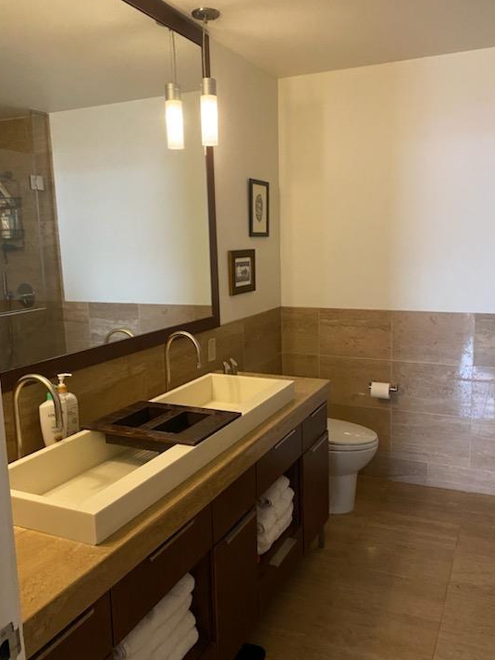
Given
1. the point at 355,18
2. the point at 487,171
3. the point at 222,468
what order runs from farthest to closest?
1. the point at 487,171
2. the point at 355,18
3. the point at 222,468

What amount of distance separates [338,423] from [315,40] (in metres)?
1.97

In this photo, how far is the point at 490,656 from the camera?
2.06m

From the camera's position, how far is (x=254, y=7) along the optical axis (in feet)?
7.70

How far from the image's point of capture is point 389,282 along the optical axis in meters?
3.30

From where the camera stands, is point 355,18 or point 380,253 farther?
point 380,253

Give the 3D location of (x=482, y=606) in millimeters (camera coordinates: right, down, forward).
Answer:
(970, 1142, 2335)

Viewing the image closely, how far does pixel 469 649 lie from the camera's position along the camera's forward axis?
210 cm

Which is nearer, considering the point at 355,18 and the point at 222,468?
the point at 222,468

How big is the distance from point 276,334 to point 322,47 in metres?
1.61

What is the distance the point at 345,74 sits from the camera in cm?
324

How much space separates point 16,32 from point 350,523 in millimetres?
2630

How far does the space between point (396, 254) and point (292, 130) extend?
0.96 metres

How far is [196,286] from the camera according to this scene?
2687mm

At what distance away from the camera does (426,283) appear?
3221 millimetres

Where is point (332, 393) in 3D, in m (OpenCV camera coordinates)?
(0.53, 0.40, 3.56)

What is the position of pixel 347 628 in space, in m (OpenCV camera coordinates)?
(0.39, 1.18, 2.23)

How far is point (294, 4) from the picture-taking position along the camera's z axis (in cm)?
233

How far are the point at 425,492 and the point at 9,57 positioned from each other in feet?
9.70

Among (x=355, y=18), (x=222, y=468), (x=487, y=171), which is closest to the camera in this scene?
(x=222, y=468)

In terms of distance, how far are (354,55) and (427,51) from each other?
38 centimetres

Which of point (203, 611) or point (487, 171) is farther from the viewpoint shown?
point (487, 171)

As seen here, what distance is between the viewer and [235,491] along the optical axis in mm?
1857
